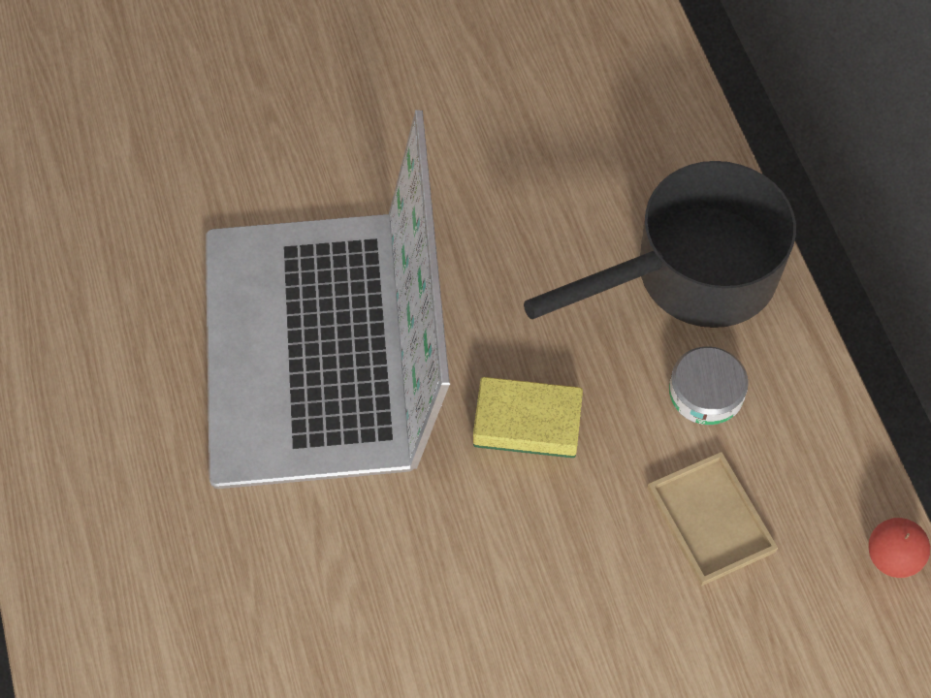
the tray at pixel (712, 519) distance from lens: 1.63 m.
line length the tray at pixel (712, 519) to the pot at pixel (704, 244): 0.35 m.
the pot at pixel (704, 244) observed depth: 1.79 m.
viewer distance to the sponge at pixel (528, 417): 1.66 m.
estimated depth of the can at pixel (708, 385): 1.67 m.
